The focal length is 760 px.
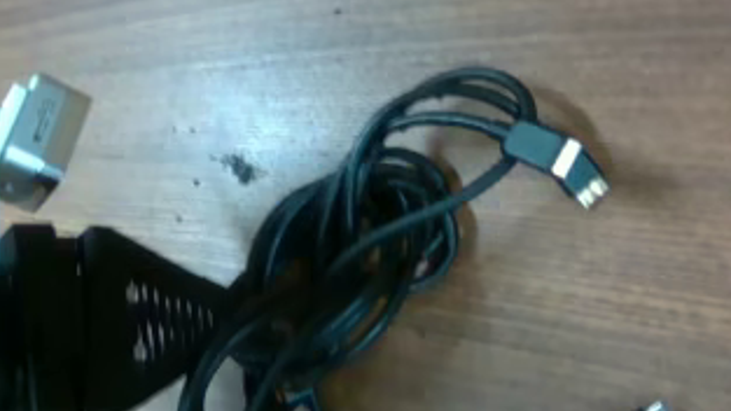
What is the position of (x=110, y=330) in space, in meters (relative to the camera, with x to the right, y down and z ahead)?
(-0.087, 0.043, 0.248)

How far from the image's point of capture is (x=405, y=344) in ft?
1.067

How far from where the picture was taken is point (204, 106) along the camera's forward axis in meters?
0.397

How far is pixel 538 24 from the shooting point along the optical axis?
1.069ft

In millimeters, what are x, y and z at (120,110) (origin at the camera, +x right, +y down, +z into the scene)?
(-141, -54, 424)

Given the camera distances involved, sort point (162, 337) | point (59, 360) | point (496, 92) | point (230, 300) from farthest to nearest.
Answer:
1. point (496, 92)
2. point (230, 300)
3. point (162, 337)
4. point (59, 360)

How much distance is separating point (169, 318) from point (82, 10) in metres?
0.265

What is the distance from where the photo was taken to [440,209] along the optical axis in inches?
12.07

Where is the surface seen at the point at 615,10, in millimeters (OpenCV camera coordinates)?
(96, -76, 314)

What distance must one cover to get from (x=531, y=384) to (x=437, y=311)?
4.7 centimetres

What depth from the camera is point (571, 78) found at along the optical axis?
0.316 m

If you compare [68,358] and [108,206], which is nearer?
[68,358]

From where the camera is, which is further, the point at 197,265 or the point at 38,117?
the point at 197,265

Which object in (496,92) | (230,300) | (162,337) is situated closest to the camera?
(162,337)

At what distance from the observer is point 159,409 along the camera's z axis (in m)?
0.375

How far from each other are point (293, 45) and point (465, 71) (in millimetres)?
95

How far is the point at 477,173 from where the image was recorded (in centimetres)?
32.5

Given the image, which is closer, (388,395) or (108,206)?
(388,395)

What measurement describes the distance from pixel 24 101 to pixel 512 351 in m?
0.210

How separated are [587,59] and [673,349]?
11.5 cm

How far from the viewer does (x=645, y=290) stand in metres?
0.289

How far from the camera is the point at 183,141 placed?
0.400m

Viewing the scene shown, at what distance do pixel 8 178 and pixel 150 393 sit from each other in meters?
0.094
